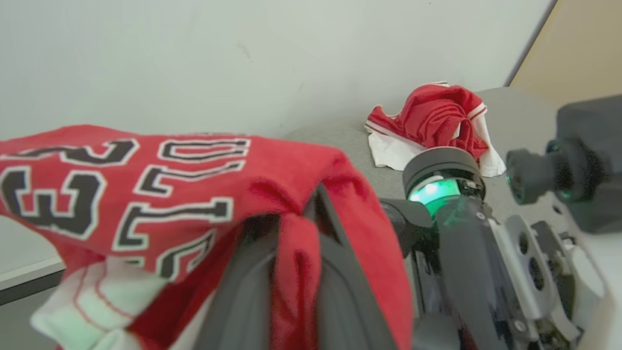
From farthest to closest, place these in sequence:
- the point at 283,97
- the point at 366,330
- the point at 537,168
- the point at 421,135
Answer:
the point at 283,97
the point at 421,135
the point at 537,168
the point at 366,330

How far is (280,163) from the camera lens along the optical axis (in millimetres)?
93

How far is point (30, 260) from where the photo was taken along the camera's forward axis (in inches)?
22.83

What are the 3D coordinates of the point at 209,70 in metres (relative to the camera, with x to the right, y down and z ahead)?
(-0.177, -0.182, 0.613)

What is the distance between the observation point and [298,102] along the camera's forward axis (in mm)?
821

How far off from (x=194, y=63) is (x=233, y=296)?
0.588m

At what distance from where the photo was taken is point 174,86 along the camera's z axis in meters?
0.583

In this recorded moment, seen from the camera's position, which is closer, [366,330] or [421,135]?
[366,330]

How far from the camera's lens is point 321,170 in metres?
0.100

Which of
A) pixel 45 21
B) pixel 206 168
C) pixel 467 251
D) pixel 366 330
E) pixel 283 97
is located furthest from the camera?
pixel 283 97

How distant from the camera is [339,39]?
792mm

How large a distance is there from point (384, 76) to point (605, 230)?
0.933 metres

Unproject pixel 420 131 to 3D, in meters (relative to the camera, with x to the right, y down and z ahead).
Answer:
(0.176, -0.071, 0.603)

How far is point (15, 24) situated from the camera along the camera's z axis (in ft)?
1.279

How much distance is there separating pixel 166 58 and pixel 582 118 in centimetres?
55.9

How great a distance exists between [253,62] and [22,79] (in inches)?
14.54

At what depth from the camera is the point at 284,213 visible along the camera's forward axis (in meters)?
0.085

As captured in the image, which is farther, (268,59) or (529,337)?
(268,59)

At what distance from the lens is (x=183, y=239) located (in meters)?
0.082

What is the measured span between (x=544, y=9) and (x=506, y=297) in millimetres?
1796

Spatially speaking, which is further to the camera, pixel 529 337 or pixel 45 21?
pixel 45 21

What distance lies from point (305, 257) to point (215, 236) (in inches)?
0.96

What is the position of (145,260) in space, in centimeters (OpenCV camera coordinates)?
(-3.8, 2.0, 8.1)
